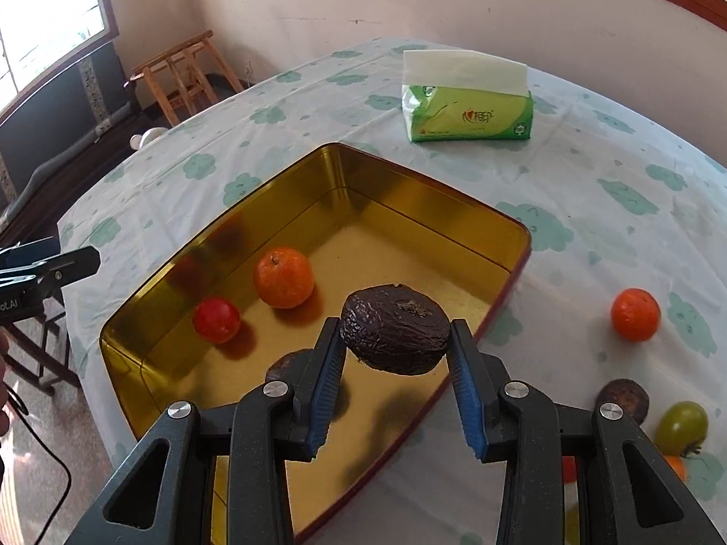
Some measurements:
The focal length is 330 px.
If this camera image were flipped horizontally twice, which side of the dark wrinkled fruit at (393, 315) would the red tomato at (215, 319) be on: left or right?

Left

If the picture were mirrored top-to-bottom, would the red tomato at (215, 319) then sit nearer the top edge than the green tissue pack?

Yes

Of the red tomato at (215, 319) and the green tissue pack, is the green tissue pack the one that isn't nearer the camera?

Yes

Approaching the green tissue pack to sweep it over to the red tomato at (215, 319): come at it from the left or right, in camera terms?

Right

